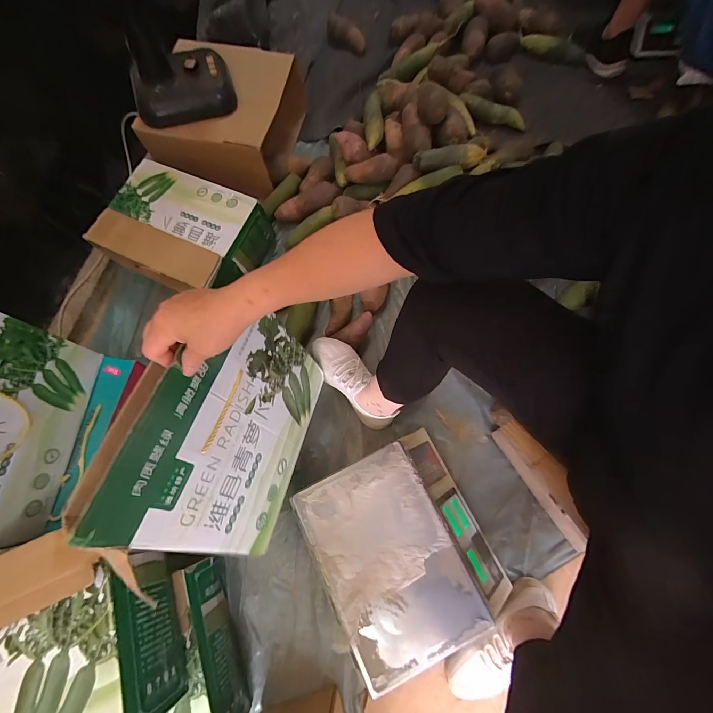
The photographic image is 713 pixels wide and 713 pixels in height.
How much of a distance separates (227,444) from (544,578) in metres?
0.662

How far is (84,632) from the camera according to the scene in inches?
17.01

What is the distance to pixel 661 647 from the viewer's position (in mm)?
365

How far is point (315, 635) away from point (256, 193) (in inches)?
44.74

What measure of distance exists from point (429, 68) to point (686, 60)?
2.039ft

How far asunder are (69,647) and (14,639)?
0.252ft

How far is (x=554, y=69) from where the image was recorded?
3.641ft

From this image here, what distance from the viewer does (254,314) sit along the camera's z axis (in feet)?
1.110

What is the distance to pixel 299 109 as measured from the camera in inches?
43.36

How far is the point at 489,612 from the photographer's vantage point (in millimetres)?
564

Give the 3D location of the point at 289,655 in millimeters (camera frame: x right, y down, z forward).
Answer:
(-127, 565, 636)

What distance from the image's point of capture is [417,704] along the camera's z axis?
24.15 inches

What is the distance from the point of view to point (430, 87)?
0.869 metres

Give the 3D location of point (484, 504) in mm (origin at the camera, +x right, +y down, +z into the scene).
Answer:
(270, 314, 712)

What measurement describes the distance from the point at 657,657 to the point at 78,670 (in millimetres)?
671

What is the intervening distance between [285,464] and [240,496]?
112 mm

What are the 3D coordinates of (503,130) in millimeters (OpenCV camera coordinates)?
(445, -682, 1018)

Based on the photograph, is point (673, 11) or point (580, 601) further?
point (673, 11)

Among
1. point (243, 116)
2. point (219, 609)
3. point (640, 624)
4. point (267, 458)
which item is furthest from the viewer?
point (243, 116)

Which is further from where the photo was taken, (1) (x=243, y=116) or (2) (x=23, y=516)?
(1) (x=243, y=116)

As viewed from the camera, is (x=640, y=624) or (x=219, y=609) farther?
(x=219, y=609)

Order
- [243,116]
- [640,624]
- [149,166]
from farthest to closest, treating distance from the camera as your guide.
[243,116] > [149,166] > [640,624]

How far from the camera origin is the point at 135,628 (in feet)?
1.494
